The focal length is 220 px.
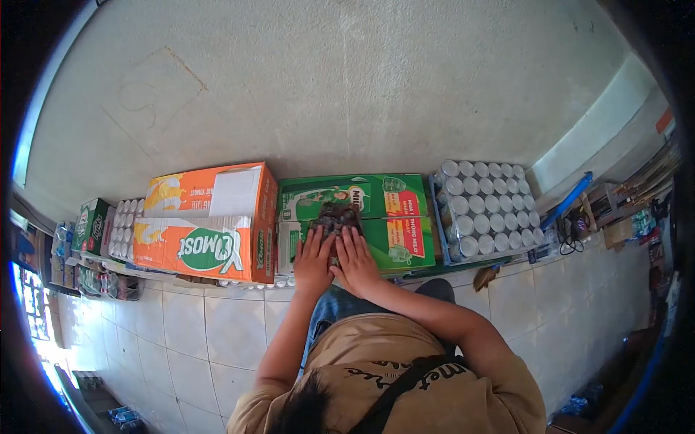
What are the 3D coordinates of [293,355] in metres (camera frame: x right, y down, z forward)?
(-0.114, 0.269, 0.371)

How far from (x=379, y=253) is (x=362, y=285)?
0.102 meters

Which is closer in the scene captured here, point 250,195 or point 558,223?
point 250,195

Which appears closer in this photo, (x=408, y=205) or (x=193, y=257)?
(x=193, y=257)

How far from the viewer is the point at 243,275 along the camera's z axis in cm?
38.4

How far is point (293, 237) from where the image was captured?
53.0 cm

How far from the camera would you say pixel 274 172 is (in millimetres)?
542

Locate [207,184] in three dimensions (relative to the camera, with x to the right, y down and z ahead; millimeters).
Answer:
(-354, -90, 460)

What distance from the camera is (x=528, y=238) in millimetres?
468

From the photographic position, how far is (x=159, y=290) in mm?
989

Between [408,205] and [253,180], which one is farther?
[408,205]

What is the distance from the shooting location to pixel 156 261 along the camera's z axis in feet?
1.273

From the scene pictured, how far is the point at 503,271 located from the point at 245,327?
56.43 inches

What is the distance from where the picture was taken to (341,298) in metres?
0.536

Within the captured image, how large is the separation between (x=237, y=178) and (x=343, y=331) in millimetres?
398

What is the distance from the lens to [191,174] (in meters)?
0.458

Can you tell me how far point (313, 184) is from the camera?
589 millimetres

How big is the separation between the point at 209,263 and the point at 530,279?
1.522 meters

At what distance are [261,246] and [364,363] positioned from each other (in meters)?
0.309

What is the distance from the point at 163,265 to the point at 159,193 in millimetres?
218

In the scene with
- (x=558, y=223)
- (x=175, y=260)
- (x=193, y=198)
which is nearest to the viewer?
(x=175, y=260)

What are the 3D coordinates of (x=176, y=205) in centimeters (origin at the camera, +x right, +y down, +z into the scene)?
(-46.1, -4.1, 45.3)

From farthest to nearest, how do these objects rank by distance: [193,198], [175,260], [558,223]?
[558,223], [193,198], [175,260]
